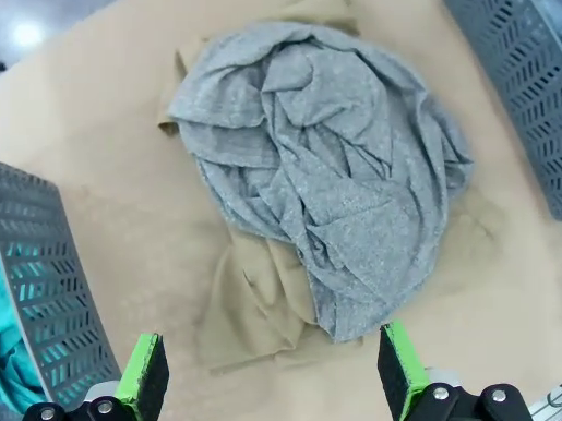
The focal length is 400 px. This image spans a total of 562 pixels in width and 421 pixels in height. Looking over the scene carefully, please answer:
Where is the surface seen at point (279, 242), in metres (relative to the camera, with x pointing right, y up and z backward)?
(-0.001, -0.024, -0.297)

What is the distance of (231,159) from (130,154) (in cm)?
13.0

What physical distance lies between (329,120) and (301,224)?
81 mm

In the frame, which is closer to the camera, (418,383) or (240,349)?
(418,383)

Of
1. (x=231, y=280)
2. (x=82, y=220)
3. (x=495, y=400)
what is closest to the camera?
(x=495, y=400)

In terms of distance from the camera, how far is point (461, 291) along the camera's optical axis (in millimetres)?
342

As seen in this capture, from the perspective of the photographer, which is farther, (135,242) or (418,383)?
(135,242)

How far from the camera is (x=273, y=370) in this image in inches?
13.58

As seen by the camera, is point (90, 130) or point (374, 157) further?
point (90, 130)

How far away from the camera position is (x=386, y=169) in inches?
11.42

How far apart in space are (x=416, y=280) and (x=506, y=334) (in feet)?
0.457

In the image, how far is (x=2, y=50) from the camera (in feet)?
4.306

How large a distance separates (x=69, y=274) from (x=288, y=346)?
0.211 meters

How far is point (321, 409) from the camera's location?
0.341 m

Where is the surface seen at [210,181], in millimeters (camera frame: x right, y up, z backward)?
(-53, 22, -291)

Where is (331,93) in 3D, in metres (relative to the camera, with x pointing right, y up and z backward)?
(0.038, 0.088, -0.287)

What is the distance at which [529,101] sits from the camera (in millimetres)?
301

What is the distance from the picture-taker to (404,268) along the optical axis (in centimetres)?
29.5

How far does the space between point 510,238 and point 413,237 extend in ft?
0.439

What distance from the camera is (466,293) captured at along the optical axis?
13.45 inches

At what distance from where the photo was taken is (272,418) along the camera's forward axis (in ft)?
1.122

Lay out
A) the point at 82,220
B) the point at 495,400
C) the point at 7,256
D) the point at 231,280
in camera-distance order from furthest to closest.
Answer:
the point at 82,220 → the point at 231,280 → the point at 7,256 → the point at 495,400

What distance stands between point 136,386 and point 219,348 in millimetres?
248
